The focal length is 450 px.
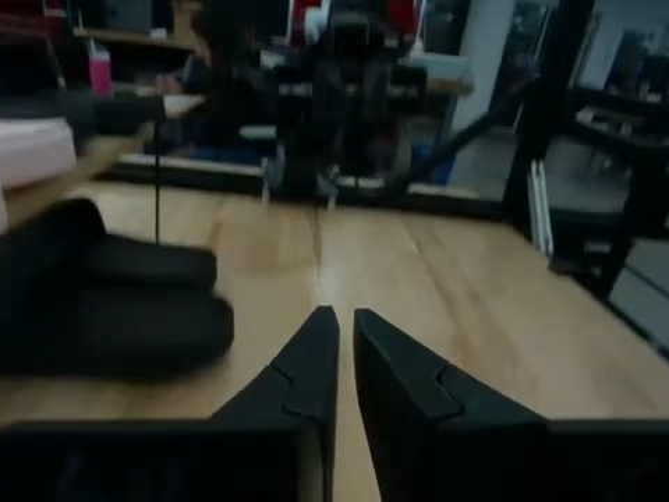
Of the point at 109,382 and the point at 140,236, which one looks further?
the point at 140,236

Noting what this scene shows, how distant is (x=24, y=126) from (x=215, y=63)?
6.587ft

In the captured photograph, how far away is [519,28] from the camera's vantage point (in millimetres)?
4440

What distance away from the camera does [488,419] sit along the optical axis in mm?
59

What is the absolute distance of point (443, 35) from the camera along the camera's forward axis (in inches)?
174.90

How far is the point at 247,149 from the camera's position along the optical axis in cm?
211.3

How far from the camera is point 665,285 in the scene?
3.031 meters

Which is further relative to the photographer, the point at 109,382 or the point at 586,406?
the point at 586,406

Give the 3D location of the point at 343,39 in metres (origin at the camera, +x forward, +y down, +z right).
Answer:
(0.555, -0.258, 0.010)

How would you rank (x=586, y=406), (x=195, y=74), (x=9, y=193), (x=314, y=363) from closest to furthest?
(x=314, y=363) < (x=9, y=193) < (x=586, y=406) < (x=195, y=74)

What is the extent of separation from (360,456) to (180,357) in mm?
141

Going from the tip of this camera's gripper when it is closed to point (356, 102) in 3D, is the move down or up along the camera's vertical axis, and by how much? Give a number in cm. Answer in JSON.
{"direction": "up", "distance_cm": 20.0}

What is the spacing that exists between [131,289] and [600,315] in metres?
0.506

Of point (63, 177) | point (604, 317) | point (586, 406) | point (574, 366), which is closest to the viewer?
point (63, 177)

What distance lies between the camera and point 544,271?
2.086 feet

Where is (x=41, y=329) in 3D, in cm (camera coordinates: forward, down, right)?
(31.2, 5.7, -21.4)

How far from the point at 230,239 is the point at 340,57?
267 millimetres

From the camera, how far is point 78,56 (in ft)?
6.671

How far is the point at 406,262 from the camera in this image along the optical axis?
23.20 inches

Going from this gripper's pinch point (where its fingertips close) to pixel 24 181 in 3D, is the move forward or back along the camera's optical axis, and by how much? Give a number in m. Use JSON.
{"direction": "forward", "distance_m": 0.112}

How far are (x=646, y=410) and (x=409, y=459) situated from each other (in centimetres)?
41.6

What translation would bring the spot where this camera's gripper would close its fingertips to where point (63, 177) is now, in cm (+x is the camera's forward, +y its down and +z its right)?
(16.1, -6.6, -17.3)

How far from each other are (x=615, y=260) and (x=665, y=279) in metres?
2.838

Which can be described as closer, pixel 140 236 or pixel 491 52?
pixel 140 236

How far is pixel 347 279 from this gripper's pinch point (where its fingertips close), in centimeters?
41.2

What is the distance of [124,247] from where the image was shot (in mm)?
450

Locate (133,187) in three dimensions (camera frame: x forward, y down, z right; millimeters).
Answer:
(710, -103, -328)
